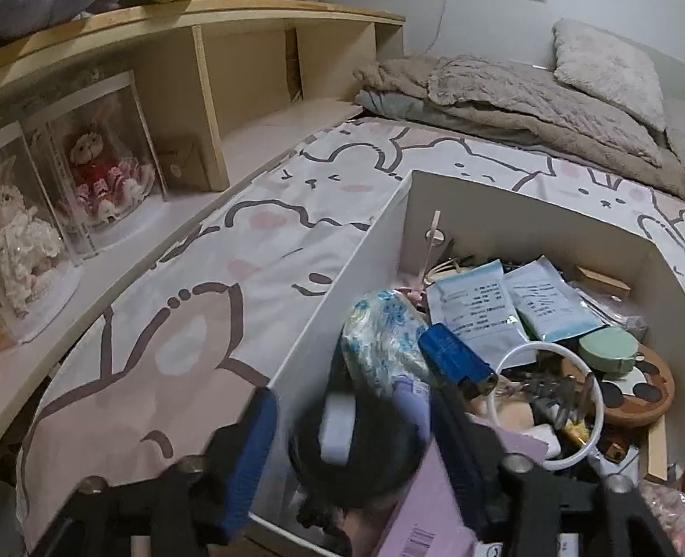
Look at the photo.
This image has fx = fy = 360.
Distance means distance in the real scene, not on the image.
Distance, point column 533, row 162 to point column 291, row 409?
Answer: Approx. 74.4 cm
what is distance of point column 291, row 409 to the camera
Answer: Approx. 14.9 cm
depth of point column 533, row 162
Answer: Approx. 66.5 cm
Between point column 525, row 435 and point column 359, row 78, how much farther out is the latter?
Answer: Approx. 71.0 cm
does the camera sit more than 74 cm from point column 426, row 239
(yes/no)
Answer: No
